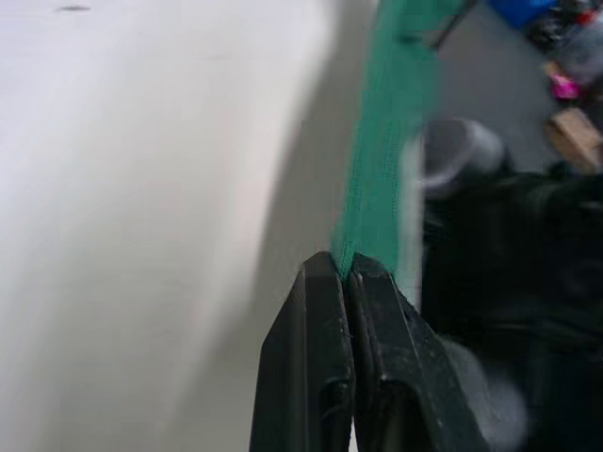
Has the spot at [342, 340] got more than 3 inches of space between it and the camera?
Nope.
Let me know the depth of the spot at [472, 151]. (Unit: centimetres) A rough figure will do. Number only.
36
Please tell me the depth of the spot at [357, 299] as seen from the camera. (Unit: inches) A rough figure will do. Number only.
3
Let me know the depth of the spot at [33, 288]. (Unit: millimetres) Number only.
117
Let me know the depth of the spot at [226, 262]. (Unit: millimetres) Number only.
139
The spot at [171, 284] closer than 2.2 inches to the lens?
Nope.
